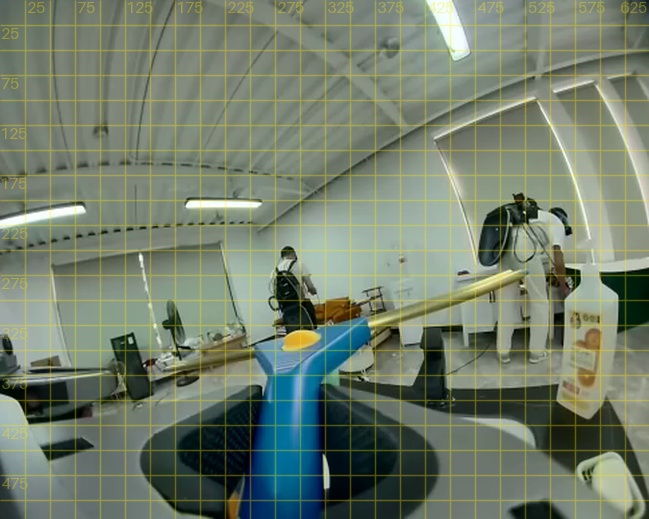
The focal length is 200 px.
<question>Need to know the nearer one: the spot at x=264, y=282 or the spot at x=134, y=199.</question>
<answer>spot at x=134, y=199</answer>
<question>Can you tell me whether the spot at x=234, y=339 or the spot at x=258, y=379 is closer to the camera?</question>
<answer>spot at x=258, y=379</answer>
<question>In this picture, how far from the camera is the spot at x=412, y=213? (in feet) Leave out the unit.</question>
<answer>9.6</answer>
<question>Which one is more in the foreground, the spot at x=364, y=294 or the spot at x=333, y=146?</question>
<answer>spot at x=333, y=146</answer>
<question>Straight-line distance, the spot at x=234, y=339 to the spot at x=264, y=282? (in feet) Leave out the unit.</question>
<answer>5.5</answer>
